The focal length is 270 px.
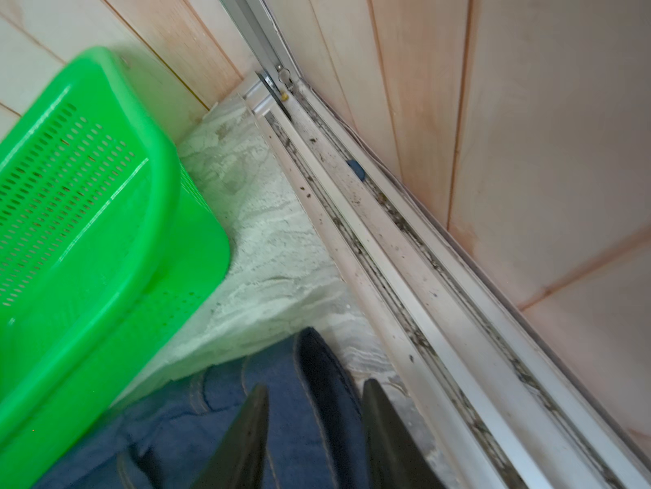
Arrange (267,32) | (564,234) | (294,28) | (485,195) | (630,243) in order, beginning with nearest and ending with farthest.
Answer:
(630,243), (564,234), (485,195), (294,28), (267,32)

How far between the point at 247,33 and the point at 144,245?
0.25m

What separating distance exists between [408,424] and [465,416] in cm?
3.6

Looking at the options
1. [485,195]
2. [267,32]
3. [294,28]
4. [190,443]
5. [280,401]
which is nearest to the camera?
[485,195]

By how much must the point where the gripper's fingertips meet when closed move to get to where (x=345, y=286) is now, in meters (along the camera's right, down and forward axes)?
(0.018, -0.023, 0.088)

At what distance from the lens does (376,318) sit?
184 mm

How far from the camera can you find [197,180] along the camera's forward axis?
27.3 centimetres

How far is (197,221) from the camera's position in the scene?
0.597 ft

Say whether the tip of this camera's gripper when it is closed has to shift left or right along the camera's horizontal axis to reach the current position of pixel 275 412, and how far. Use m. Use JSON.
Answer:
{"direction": "left", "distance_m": 0.024}

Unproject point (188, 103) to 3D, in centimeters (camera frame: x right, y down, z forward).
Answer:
(-16.2, -15.6, 31.3)

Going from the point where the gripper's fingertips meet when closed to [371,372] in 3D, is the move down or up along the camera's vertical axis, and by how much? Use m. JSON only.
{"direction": "down", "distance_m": 0.021}

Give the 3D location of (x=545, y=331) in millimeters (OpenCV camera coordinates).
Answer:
(129, 48, 168)

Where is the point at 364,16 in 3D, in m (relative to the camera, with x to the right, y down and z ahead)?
(0.018, -0.100, 0.127)

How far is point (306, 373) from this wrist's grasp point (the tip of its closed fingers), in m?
0.06

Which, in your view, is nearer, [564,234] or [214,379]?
[564,234]

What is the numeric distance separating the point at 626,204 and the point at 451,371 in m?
0.12

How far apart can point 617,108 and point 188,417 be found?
0.785 feet

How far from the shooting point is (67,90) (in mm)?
240

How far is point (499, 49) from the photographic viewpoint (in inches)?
3.08

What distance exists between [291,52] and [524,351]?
1.076 ft

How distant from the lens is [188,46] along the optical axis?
278 mm

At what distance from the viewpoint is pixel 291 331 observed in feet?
0.62

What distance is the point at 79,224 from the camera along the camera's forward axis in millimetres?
308

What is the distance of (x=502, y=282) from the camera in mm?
181

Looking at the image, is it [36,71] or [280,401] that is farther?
[36,71]

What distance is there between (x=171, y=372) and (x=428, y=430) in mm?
194

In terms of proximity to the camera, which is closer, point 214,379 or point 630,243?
point 630,243
